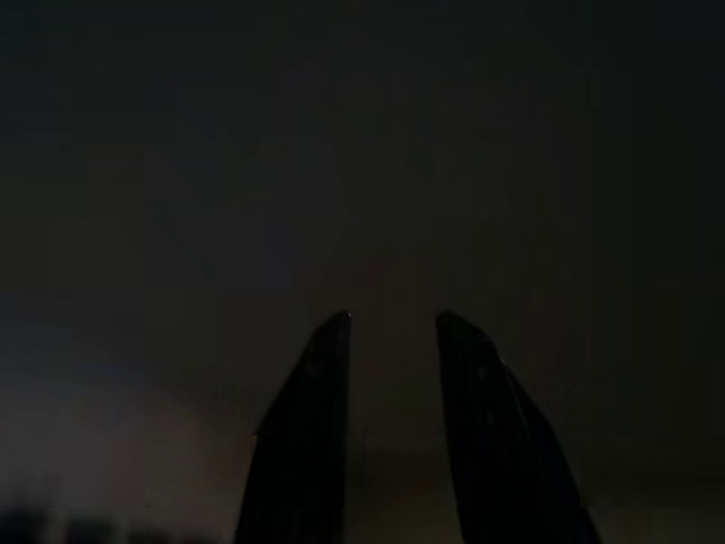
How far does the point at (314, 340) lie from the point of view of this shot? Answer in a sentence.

The point at (314, 340) has a depth from the camera of 9.7 centimeters.

